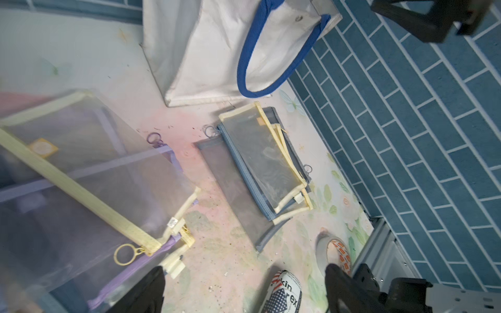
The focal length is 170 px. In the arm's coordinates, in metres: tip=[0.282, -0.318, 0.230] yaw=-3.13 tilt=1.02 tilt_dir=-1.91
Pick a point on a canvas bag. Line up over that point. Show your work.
Canvas bag: pixel (206, 38)
Where the gripper would land: (174, 263)
Error right in the image ~ -0.027 m, after correcting for the viewing angle (in raw pixels, the point is right of the landing spot)
Error up in the image ~ 0.286 m
Image right, in the arm's axes = (cos(yaw), sin(yaw)) = (cos(-3.13), sin(-3.13)) = (-1.000, -0.012)
Image up, in the arm's axes = (-sin(yaw), cos(yaw)) = (0.012, -1.000)
Move = error right * image right + error up * image up = -0.027 * (-1.000, -0.012) + 0.286 * (0.012, -1.000) = (0.030, -0.286) m
New position = tip + move = (0.282, -0.318) + (0.030, -0.286) = (0.312, -0.604) m
Length of the move = sqrt(0.030**2 + (-0.286)**2) = 0.288 m
Lined up before the move (within 0.02 m)? 0.288 >= 0.02, so no
